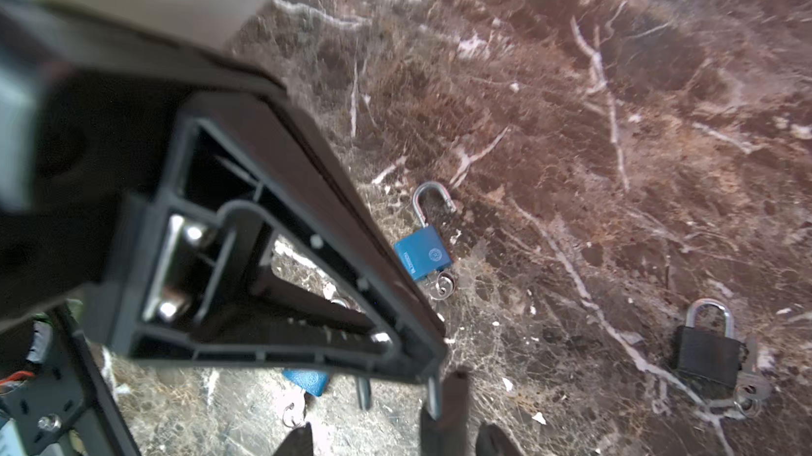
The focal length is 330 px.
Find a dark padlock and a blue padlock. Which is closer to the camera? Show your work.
Dark padlock: pixel (708, 352), depth ≈ 21.0 cm
Blue padlock: pixel (420, 250), depth ≈ 26.4 cm
Comparison: 21.0 < 26.4
Closer to the camera: dark padlock
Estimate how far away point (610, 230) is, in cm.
25.2
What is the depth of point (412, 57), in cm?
33.5
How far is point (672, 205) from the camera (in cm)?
24.8
